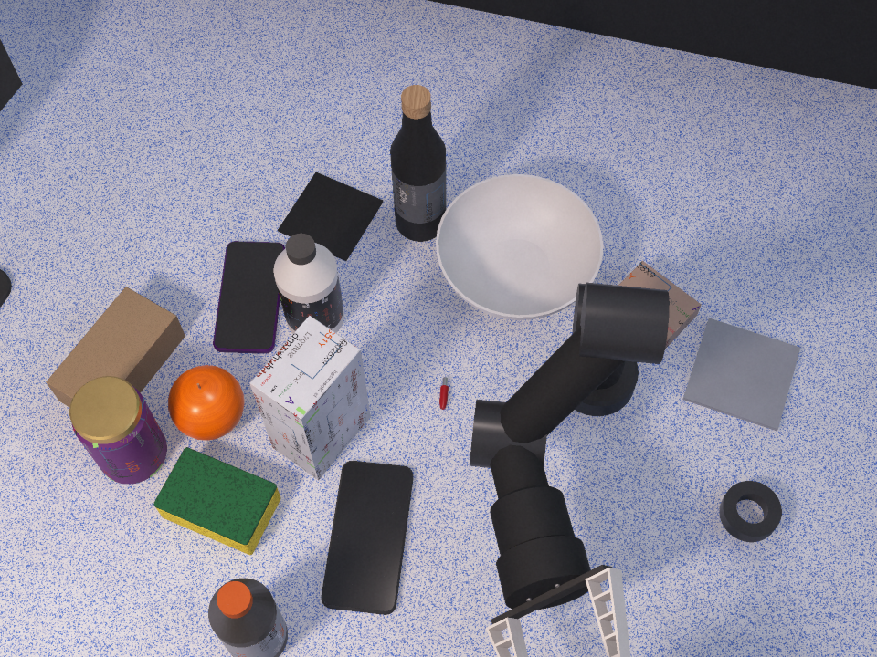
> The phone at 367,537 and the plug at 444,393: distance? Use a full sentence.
As the crow flies, the phone at 367,537 to the plug at 444,393 is 0.18 m.
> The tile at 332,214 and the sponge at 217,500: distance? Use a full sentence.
As the crow flies, the tile at 332,214 to the sponge at 217,500 is 0.38 m.
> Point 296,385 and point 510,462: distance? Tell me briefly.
As the crow flies, point 296,385 to point 510,462 is 0.21 m.
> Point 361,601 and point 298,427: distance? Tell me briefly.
As the crow flies, point 361,601 to point 298,427 is 0.19 m.
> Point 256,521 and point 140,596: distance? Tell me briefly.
As the crow flies, point 256,521 to point 140,596 is 0.14 m.
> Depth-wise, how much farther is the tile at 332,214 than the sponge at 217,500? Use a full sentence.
The distance from the camera to the tile at 332,214 exceeds that to the sponge at 217,500 by 0.20 m.
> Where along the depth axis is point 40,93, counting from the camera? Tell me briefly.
The image puts point 40,93 at a depth of 1.51 m.
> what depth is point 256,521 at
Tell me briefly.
Measured from the camera, point 256,521 is 1.21 m away.
